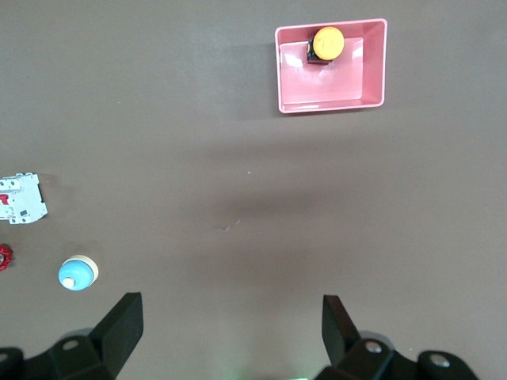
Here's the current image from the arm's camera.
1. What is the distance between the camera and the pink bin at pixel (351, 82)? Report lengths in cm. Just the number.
47.6
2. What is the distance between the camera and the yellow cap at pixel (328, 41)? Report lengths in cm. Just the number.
38.7
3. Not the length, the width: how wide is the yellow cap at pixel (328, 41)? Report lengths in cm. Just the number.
3.9
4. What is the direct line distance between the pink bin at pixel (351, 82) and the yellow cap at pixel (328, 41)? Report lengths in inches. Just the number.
4.3
